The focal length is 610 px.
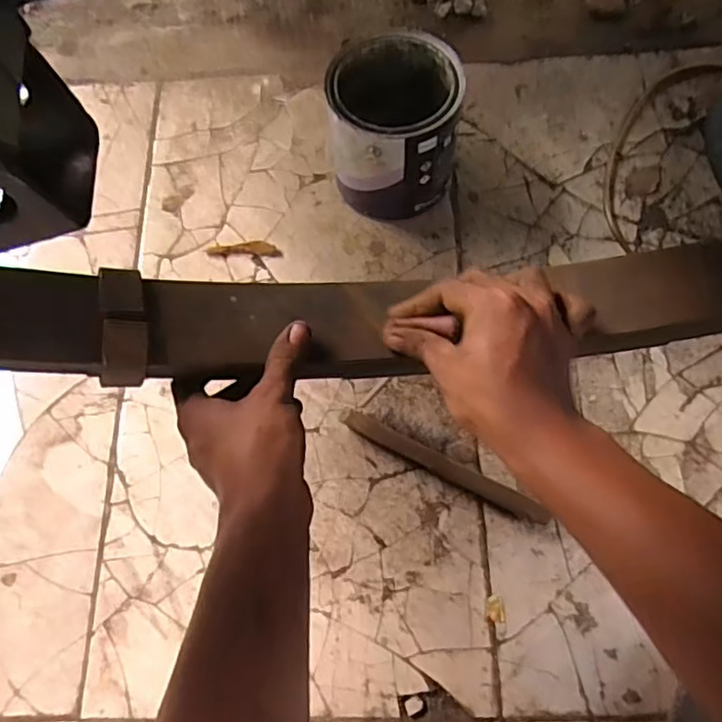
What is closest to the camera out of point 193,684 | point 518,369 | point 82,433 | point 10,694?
point 193,684

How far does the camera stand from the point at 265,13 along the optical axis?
35.38 inches

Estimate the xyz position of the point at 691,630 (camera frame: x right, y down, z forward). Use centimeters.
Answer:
(15.5, 12.6, 28.6)

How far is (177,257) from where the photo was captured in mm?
762

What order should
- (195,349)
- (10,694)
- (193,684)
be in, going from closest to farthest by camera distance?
(193,684) → (195,349) → (10,694)

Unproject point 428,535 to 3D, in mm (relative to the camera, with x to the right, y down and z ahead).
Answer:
(70, 181, 630)

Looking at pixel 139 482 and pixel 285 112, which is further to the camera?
pixel 285 112

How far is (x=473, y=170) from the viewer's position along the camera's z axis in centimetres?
78.0

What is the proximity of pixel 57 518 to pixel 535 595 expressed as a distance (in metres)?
0.499

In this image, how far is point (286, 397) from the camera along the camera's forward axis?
0.378 meters

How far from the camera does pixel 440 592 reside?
1.998ft

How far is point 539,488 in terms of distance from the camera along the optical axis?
331 millimetres

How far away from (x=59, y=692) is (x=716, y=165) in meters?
0.931

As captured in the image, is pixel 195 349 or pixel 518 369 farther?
pixel 195 349

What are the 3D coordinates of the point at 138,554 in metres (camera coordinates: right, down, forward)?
(-0.234, 0.203, 0.641)

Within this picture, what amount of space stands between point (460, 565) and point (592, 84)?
639 millimetres

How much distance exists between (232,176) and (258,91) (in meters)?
0.142

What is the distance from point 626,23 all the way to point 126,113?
69.8 centimetres

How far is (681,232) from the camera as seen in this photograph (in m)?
0.742

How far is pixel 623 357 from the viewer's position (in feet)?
2.257

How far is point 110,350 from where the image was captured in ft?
1.247

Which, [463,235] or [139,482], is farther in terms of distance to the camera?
[463,235]

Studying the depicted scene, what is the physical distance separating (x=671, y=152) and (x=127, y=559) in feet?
2.628
